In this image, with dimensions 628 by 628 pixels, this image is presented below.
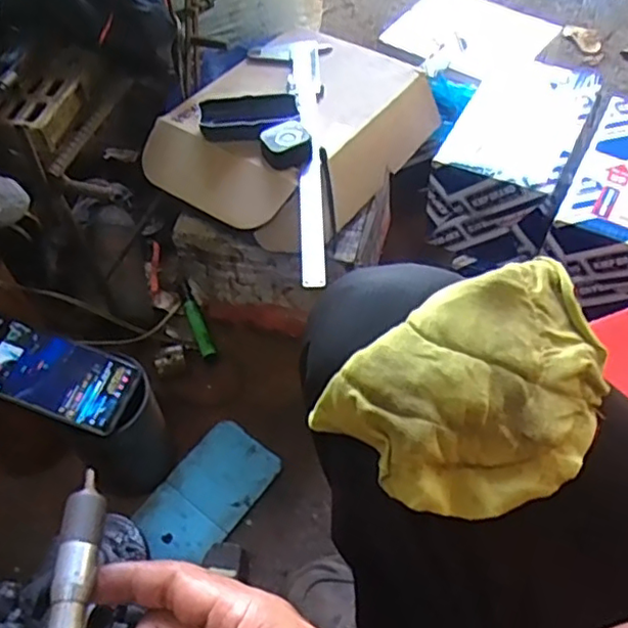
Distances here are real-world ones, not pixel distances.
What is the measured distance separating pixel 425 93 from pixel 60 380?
1.762 ft

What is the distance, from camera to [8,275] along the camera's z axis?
747 millimetres

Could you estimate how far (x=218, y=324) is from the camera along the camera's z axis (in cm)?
84.3

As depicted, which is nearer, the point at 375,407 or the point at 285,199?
the point at 375,407

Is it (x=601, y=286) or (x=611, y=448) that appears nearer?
(x=611, y=448)

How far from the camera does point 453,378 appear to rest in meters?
0.286

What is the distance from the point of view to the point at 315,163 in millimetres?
677

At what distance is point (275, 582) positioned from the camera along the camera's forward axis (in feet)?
2.183

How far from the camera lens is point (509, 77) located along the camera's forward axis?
3.494 ft

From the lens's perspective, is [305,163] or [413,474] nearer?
[413,474]

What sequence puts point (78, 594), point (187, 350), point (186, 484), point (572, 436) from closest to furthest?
point (78, 594)
point (572, 436)
point (186, 484)
point (187, 350)

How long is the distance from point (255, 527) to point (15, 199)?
52.6 cm

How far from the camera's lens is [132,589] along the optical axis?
27.3 cm

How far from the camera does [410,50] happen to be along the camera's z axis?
1.038 m

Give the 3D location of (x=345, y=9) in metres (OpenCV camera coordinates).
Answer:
(0.064, -0.622, 1.308)

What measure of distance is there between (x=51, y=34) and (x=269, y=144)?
23.1 centimetres

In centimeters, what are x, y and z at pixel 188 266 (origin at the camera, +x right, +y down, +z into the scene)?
(-15.3, -5.8, 78.0)

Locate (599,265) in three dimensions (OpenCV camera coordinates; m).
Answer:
(0.279, -0.047, 0.625)

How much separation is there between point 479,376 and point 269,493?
491 mm

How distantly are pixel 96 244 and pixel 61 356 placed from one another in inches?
8.75

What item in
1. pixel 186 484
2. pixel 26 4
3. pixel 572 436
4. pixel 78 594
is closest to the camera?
pixel 78 594

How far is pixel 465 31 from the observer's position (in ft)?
3.493

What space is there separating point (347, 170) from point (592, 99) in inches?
11.58
